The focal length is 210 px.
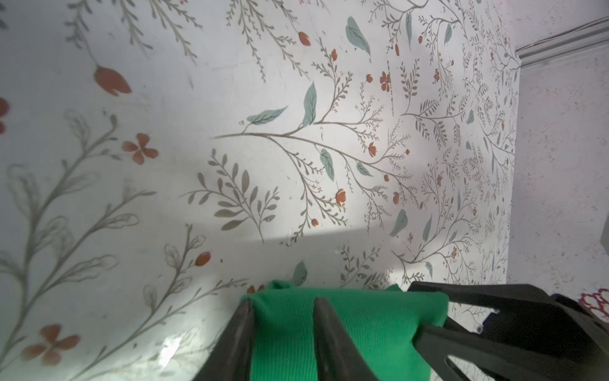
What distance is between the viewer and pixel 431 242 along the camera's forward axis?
25.2cm

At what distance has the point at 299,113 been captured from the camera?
13.9 centimetres

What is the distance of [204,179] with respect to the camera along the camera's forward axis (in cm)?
10.8

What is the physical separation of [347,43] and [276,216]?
13.5 cm

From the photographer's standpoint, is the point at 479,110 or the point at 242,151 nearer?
the point at 242,151

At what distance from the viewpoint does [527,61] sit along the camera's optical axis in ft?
1.601

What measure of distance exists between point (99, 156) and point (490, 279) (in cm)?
56.5

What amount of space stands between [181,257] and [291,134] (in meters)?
0.090

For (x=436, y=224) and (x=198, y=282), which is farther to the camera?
(x=436, y=224)

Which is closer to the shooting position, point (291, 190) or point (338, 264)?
point (291, 190)

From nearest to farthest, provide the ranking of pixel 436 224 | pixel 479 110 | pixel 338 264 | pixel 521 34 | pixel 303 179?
pixel 303 179 → pixel 338 264 → pixel 436 224 → pixel 479 110 → pixel 521 34

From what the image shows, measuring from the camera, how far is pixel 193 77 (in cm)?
10.4

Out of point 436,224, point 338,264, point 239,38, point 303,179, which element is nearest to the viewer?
point 239,38

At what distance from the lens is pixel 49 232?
7.8 cm

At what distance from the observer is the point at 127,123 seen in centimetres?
9.0

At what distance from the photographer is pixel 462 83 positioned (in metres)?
0.291

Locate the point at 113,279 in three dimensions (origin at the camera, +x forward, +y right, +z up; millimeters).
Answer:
(89, -73, -35)

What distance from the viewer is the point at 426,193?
0.795ft

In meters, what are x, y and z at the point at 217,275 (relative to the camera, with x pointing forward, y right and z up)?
(0.113, -0.037, -0.043)

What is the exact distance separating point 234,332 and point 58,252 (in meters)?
0.072

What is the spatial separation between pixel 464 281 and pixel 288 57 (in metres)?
0.383

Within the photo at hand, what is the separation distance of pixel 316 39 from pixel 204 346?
0.611 feet

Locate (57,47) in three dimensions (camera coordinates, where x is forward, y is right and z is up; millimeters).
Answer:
(78, -84, 49)
